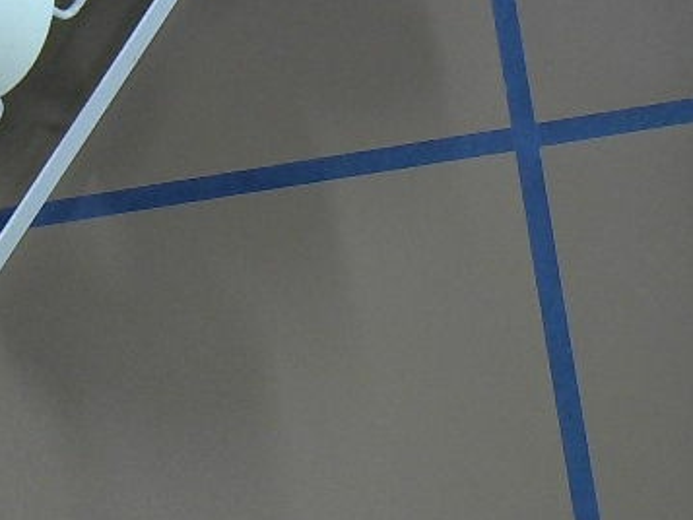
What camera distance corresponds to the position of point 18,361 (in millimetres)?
394

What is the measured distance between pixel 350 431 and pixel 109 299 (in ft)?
0.380

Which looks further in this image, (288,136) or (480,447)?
(288,136)

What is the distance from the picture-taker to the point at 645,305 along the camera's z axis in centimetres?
35.8

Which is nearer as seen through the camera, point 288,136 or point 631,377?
point 631,377

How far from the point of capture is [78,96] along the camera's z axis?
400 mm

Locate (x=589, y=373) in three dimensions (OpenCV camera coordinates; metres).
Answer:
(0.099, 0.046, 0.359)

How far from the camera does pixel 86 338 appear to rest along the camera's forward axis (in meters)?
0.391

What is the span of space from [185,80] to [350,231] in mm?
96

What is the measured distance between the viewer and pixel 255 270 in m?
0.383

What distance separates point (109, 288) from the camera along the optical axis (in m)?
0.392

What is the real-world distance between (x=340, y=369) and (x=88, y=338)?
0.107 meters

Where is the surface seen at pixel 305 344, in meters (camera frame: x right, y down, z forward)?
(-0.017, 0.035, 0.377)

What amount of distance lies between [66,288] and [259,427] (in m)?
0.101

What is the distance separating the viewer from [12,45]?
0.999 feet

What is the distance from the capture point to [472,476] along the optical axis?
36.2 centimetres

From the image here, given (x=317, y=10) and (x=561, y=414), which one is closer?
(x=561, y=414)

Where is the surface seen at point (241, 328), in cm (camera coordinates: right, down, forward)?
(-4.3, 2.9, 38.2)

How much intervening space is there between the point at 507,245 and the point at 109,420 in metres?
0.181

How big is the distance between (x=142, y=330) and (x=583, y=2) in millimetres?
230

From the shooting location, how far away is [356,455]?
369mm
